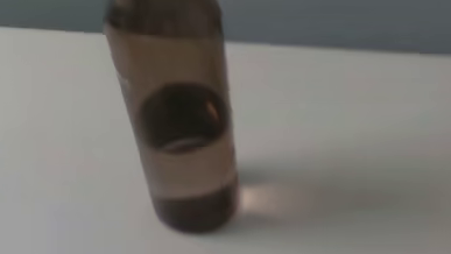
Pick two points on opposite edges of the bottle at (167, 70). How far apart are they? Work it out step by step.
True span ~ 5.9 cm
Edge pixels: (118, 76), (226, 64)
Span in pixels = sqrt((226 - 118)**2 + (76 - 64)**2) = 109 px
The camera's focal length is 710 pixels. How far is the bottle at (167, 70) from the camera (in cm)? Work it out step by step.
Distance from the camera = focal length * true span / span in pixels = 710 * 5.9 / 109 = 38.4 cm
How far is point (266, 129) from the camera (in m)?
0.531
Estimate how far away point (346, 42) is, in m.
0.763
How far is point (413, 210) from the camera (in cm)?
48.5
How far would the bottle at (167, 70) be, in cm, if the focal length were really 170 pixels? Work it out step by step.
Distance from the camera = focal length * true span / span in pixels = 170 * 5.9 / 109 = 9.2 cm
